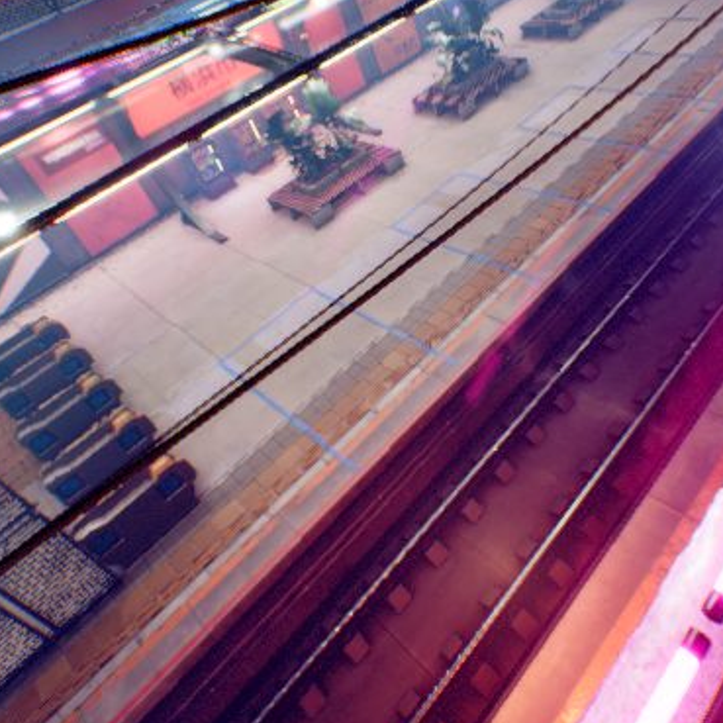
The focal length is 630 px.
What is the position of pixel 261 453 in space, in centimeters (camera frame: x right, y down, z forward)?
(-195, 179, 1382)

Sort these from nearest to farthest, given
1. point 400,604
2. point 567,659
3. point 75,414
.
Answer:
point 567,659 → point 400,604 → point 75,414

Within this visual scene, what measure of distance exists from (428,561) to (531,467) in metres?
2.66

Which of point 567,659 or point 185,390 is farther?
point 185,390

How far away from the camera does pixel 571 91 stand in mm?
20270

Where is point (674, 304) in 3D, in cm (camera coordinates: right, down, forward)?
(740, -134, 1387)

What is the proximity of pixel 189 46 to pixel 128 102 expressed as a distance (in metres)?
8.42

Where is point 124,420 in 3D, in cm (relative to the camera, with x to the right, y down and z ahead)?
(-475, 107, 1405)

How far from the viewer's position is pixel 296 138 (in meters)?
18.6

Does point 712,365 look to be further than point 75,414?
No

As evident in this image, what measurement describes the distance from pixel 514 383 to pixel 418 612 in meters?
5.15

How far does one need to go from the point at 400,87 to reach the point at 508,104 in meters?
6.34

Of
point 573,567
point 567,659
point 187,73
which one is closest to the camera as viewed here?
point 567,659

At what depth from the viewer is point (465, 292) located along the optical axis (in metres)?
14.9

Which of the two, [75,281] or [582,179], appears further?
[75,281]

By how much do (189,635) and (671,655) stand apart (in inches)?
398

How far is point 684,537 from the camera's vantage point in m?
9.33

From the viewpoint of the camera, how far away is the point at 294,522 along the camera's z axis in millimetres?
12324

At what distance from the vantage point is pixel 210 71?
22150mm

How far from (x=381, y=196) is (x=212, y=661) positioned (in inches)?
518

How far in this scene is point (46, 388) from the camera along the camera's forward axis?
17023mm

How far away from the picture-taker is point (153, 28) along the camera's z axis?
13.3 meters

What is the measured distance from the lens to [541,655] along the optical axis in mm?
9155
